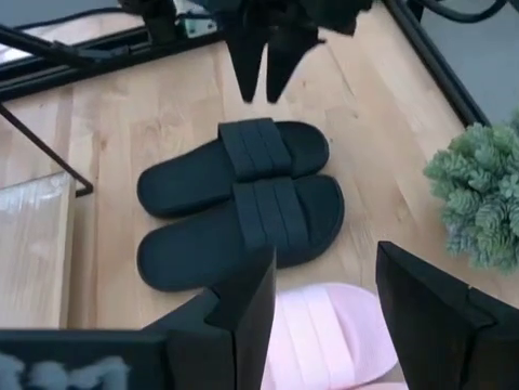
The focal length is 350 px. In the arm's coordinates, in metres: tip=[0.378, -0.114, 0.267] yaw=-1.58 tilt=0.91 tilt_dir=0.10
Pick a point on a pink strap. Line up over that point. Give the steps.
Pink strap: pixel (309, 359)
Spot straight below the gripper: (338, 351)
Error right in the picture ≈ -0.024 m
Error up in the picture ≈ -0.007 m
Picture right, in the arm's axes = (cos(yaw), sin(yaw)) = (cos(-1.58), sin(-1.58)) = (-0.009, -1.000)
Picture up, in the arm's axes = (-sin(yaw), cos(yaw)) = (1.000, -0.009)
Move = error right × picture right + error up × picture up = -0.024 × (-0.009, -1.000) + (-0.007) × (1.000, -0.009) = (-0.007, 0.024) m
Goal = tip + move = (0.378, -0.114) + (-0.007, 0.024) = (0.371, -0.090) m
Distance to move = √((-0.007)² + 0.024²) = 0.025 m
Lined up before moving (within 0.02 m)? 0.025 ≥ 0.02, so no
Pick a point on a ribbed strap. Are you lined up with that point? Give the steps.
Ribbed strap: pixel (252, 140)
Spot straight below the gripper: (338, 351)
Error right in the picture ≈ -0.086 m
Error up in the picture ≈ 0.228 m
Picture right, in the arm's axes = (cos(yaw), sin(yaw)) = (cos(-1.58), sin(-1.58)) = (-0.009, -1.000)
Picture up, in the arm's axes = (-sin(yaw), cos(yaw)) = (1.000, -0.009)
Move = error right × picture right + error up × picture up = -0.086 × (-0.009, -1.000) + 0.228 × (1.000, -0.009) = (0.229, 0.084) m
Goal = tip + move = (0.378, -0.114) + (0.229, 0.084) = (0.607, -0.030) m
Distance to move = √(0.229² + 0.084²) = 0.244 m
Lined up (within 0.02 m)? 0.244 ≥ 0.02, so no
